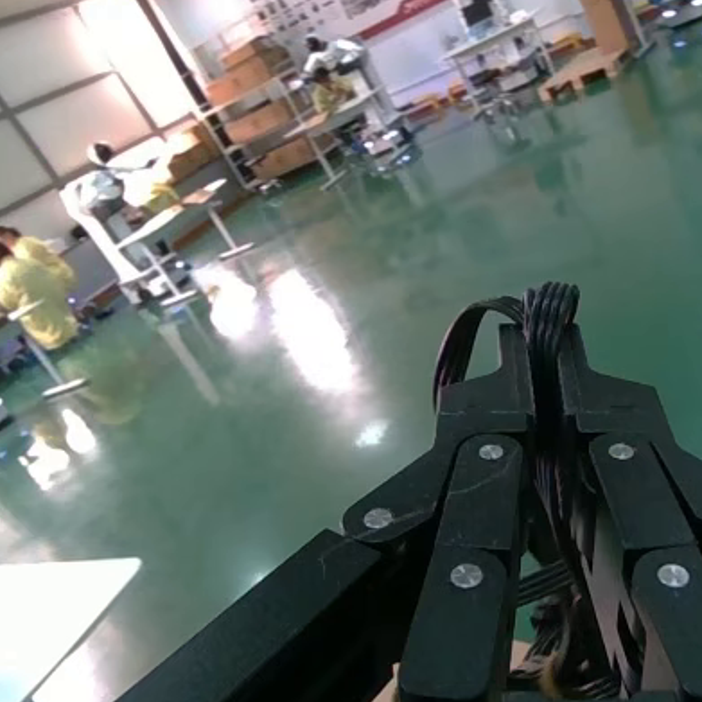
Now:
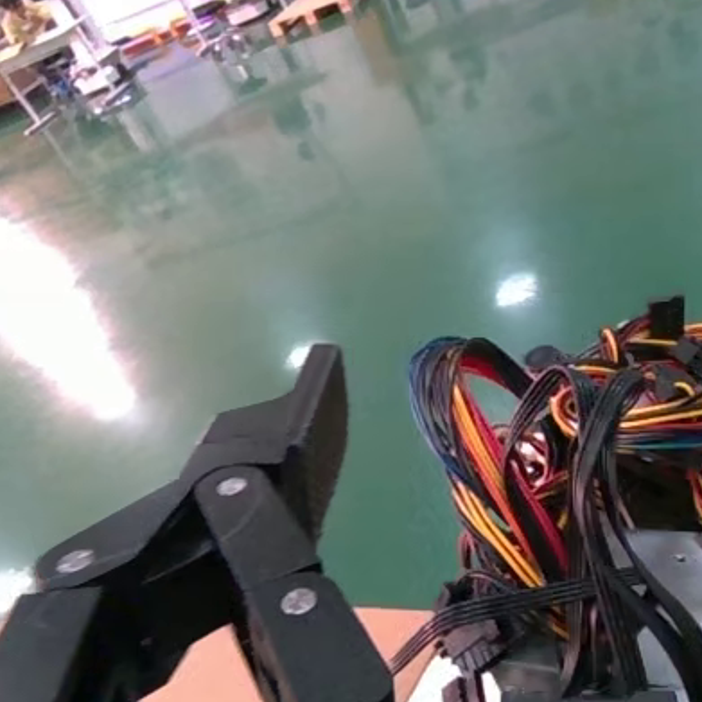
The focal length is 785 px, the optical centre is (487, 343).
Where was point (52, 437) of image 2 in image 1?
[330, 461]
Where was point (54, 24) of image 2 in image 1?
[354, 94]
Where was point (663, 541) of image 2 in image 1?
out of view
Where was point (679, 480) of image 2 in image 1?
out of view
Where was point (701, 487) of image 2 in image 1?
out of view
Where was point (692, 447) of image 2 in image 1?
out of view
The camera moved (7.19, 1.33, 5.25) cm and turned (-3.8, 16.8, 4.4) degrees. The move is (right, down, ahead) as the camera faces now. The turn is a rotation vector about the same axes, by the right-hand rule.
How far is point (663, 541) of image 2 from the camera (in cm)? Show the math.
Match in image 1: out of view, so can't triangulate
Depth by eye ≈ 30.1 cm
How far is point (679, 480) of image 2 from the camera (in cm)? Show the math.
Match in image 1: out of view, so can't triangulate
Depth by eye ≈ 30.4 cm
